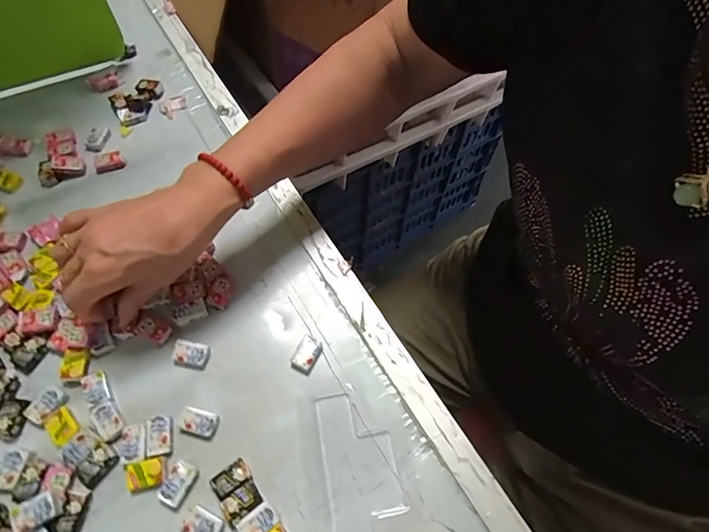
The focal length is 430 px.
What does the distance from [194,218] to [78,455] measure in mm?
185

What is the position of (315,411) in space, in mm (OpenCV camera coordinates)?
(-30, 111, 327)

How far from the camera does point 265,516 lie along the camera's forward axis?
288mm

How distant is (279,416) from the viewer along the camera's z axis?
323mm

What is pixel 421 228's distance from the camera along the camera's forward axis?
1.174 m

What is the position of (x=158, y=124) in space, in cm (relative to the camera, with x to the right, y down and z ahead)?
(-21.5, -15.5, 47.1)

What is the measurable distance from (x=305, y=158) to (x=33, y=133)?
37.5 centimetres

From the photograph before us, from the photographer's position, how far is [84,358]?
13.11 inches

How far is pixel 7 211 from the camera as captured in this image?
403 mm

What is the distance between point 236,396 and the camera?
32.7 centimetres

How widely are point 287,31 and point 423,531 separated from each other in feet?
1.818

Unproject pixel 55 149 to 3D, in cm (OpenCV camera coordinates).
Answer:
(-30.3, -11.8, 43.5)

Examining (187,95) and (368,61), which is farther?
(187,95)

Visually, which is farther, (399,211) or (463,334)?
(399,211)

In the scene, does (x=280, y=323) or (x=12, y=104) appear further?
(x=12, y=104)

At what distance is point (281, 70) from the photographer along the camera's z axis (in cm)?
59.9

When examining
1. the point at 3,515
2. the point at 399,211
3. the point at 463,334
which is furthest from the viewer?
the point at 399,211

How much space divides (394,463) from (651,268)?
0.211 metres

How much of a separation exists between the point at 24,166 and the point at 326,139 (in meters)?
0.333

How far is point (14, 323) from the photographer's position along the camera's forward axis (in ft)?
1.140

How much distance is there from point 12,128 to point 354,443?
0.512 m

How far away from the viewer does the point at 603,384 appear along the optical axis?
0.299 metres

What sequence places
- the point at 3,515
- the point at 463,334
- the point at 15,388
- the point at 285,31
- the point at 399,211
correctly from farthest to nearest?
the point at 399,211, the point at 285,31, the point at 463,334, the point at 15,388, the point at 3,515
